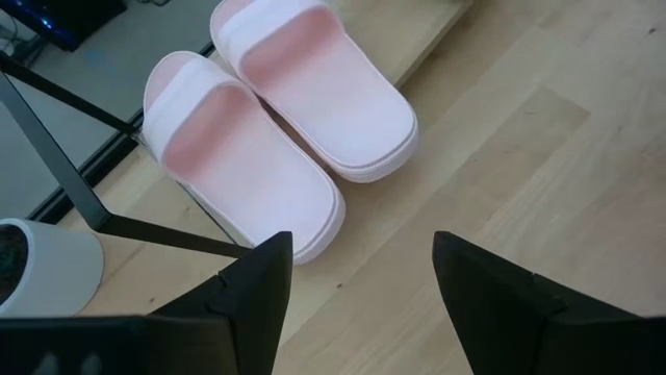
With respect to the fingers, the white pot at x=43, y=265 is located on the left.
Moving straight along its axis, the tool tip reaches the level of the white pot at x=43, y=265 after 0.174 meters.
